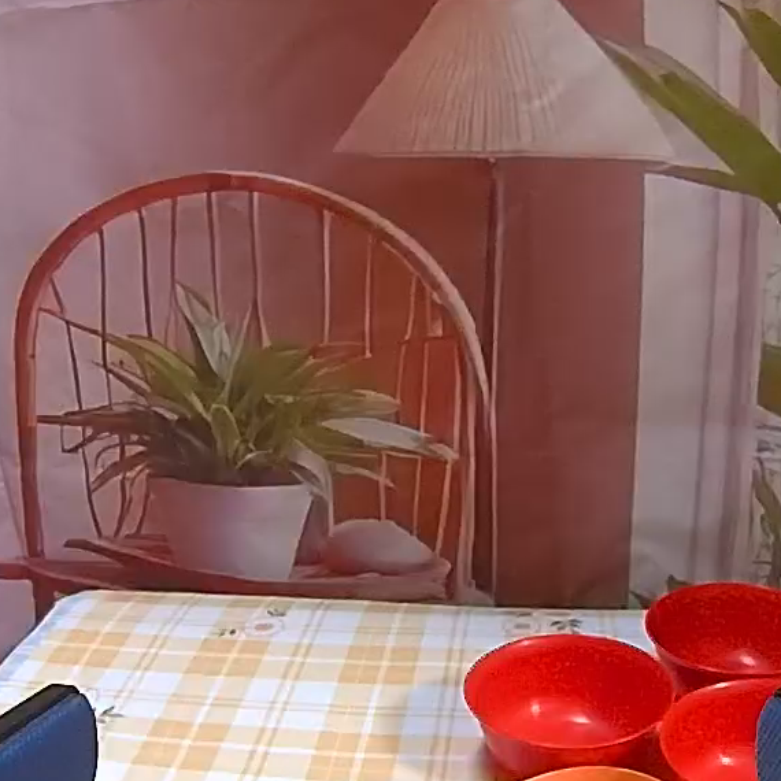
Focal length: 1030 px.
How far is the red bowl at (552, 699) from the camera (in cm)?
59.8
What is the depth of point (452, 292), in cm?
77.8
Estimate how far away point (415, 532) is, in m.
0.858
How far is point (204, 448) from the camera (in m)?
0.853
